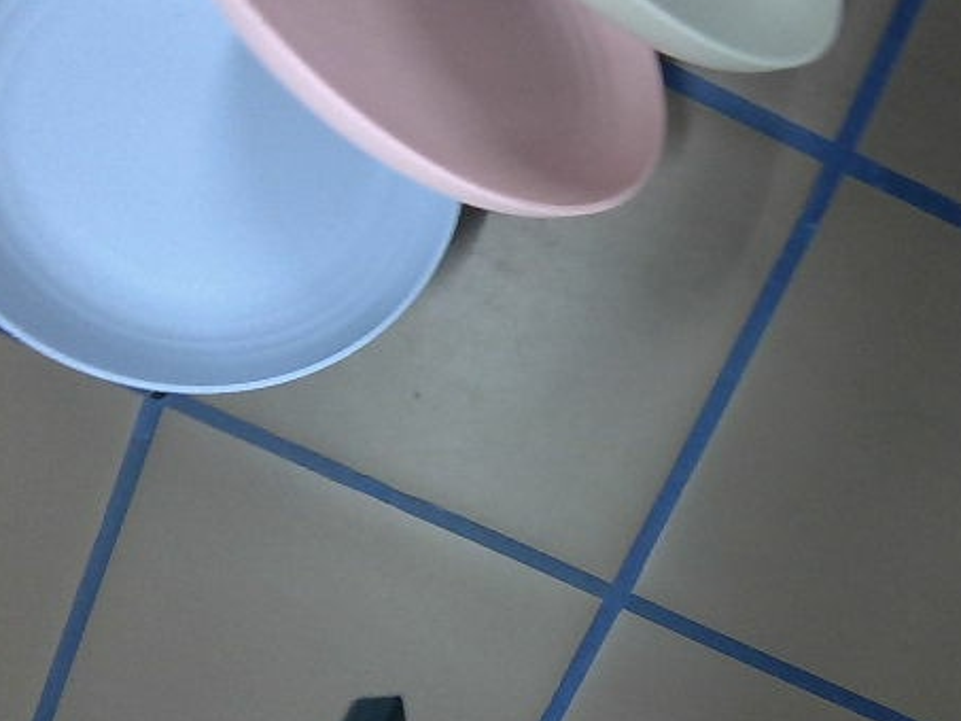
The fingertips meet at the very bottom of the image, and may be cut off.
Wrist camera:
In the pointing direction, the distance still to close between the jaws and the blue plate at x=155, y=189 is 257 mm.
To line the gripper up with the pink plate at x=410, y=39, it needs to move 83 mm to the left.
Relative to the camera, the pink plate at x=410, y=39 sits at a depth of 316 mm.
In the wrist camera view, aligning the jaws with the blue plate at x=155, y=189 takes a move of 208 mm to the left and 99 mm up.
